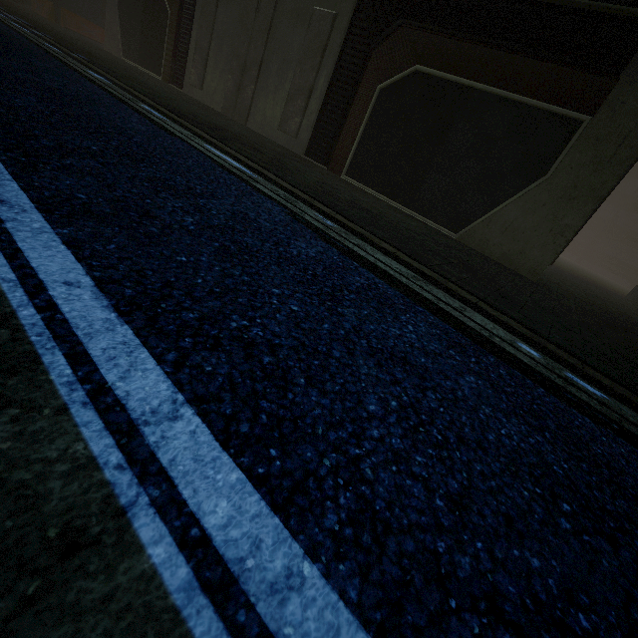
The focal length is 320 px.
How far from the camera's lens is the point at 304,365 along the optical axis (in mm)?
1607

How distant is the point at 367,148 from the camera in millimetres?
9539

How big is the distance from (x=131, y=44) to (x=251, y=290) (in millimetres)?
21372

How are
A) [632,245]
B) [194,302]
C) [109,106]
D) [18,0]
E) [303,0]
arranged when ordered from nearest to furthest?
[194,302]
[109,106]
[303,0]
[18,0]
[632,245]

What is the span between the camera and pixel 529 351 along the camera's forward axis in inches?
127

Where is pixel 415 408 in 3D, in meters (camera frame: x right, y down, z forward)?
(0.51, 0.47, 1.67)

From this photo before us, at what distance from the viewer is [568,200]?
696 centimetres

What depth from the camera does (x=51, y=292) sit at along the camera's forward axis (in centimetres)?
134

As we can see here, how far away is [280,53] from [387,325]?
1238 cm

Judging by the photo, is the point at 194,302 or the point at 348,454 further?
the point at 194,302

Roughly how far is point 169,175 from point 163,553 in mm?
3500

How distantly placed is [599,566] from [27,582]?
190 cm

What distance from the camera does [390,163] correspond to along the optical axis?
9211 mm

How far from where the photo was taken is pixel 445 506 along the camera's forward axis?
4.03 feet

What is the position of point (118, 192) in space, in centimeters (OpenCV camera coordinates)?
(-155, -97, 246)

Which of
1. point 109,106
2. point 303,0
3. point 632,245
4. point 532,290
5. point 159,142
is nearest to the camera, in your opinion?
point 159,142

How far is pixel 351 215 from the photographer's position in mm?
5277

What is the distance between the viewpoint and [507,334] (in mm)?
3434

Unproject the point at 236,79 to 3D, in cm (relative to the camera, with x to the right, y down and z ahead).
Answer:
(-308, -898, 1195)

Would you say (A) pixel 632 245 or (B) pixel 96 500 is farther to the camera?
(A) pixel 632 245

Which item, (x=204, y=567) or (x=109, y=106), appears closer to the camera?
(x=204, y=567)

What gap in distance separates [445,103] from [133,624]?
10277 mm

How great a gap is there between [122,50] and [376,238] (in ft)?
67.3
